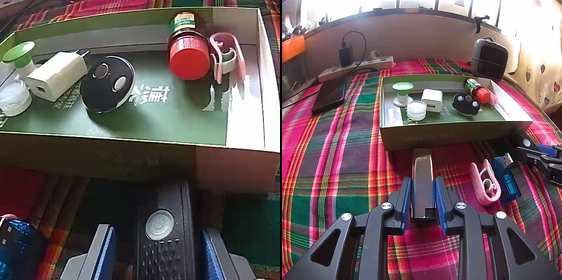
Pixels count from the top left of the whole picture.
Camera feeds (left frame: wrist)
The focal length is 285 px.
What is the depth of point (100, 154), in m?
0.137
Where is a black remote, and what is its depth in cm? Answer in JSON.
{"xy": [167, 258], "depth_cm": 10.1}
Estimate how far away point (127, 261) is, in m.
0.129
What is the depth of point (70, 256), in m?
0.134
